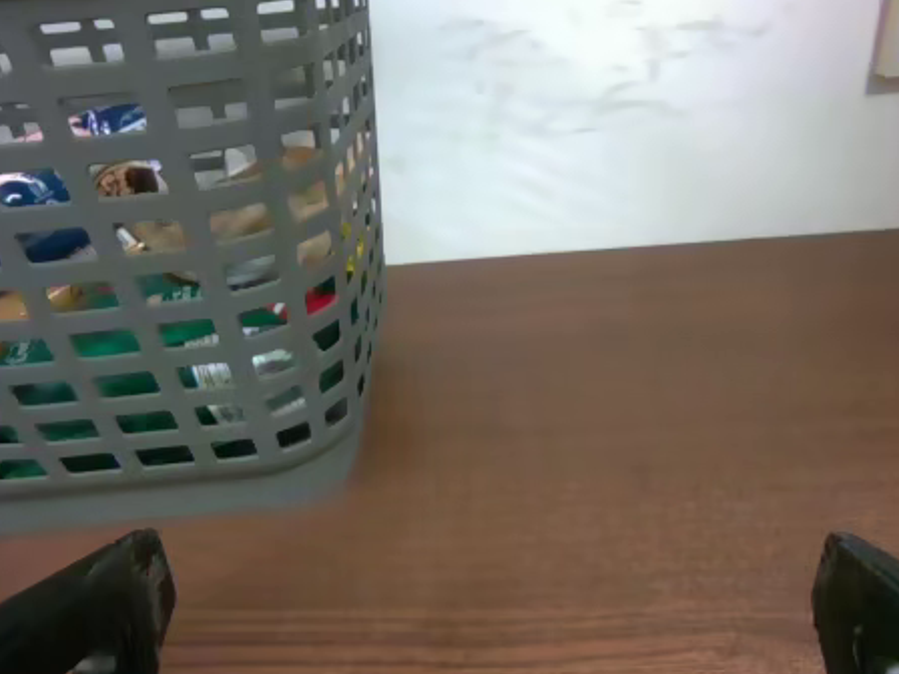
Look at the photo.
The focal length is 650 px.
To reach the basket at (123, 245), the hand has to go left.
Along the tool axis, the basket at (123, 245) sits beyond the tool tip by 16.9 centimetres.
